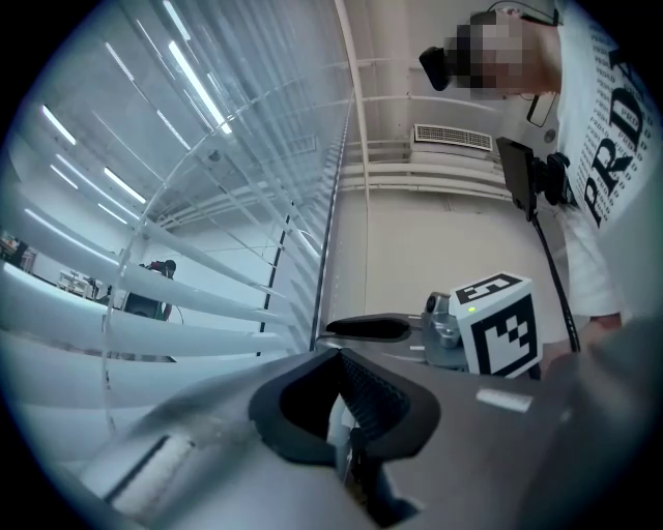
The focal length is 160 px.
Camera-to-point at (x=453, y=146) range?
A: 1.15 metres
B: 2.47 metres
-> A
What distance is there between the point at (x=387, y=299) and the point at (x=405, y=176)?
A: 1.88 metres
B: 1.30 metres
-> B
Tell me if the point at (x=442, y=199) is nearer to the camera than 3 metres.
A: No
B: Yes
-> B
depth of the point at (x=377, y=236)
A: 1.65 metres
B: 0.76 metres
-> A
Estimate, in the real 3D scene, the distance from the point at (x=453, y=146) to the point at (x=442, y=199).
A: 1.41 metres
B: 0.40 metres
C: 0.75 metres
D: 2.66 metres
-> C
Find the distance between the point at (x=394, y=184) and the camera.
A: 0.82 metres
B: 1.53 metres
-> B
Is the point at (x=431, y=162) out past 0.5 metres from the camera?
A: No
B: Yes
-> B
